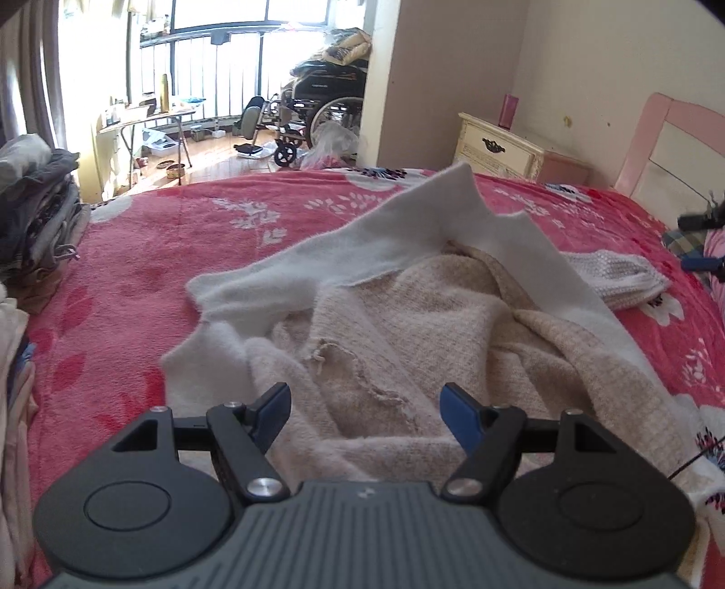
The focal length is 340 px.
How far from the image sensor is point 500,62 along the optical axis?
138.0cm

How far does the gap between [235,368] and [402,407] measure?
5.36 inches

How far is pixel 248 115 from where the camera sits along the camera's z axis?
1.831 metres

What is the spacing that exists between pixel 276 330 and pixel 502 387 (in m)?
0.222

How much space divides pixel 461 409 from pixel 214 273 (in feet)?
1.085

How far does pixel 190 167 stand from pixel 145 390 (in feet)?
7.323

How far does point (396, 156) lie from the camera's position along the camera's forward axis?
1.625 m

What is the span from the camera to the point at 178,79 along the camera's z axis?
6.828 ft

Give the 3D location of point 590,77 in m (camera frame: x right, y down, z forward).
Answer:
(1.064, -1.094, 1.032)

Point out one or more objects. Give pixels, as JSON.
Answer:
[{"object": "pink headboard", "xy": [670, 145]}, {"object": "balcony window", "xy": [217, 59]}]

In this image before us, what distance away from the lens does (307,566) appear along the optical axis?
4.0cm

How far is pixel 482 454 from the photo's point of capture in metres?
0.071

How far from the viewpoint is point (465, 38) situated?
4.119ft

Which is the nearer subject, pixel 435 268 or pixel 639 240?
pixel 435 268

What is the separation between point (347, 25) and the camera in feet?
6.443

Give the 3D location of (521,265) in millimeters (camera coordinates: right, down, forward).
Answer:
(212, -59, 421)

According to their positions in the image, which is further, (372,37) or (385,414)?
(372,37)
